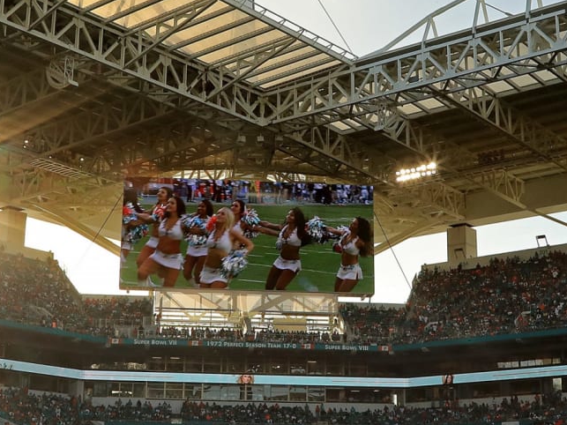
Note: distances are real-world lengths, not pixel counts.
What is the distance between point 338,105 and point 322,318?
1688cm

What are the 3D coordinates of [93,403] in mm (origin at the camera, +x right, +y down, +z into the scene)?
(-10967, 11029, 58473)

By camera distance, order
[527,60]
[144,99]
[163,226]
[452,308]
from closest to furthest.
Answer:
1. [527,60]
2. [144,99]
3. [163,226]
4. [452,308]

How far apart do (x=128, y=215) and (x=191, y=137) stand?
5454 mm

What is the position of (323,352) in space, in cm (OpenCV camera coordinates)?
(226, 803, 5885)

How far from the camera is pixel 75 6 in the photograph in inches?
1364

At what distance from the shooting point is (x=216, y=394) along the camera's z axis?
58.8 meters

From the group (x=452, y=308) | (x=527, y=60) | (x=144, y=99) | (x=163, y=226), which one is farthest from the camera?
(x=452, y=308)

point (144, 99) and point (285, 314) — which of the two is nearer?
point (144, 99)

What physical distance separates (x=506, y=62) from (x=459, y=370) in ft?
94.4

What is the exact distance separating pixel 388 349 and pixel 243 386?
339 inches

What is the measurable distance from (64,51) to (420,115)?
52.7 ft

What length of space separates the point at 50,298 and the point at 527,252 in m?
27.8

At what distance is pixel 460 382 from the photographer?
2268 inches

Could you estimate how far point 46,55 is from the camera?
1420 inches

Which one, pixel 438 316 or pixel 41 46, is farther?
pixel 438 316

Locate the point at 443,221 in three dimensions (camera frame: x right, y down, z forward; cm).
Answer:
(940, 52, 6019)

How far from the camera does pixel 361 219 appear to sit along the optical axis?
166ft

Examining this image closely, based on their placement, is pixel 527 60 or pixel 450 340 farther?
pixel 450 340

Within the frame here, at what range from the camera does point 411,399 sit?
60.6 metres

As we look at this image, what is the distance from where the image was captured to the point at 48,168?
166 feet

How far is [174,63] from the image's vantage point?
3941 centimetres

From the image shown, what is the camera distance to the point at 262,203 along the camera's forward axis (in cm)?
5057
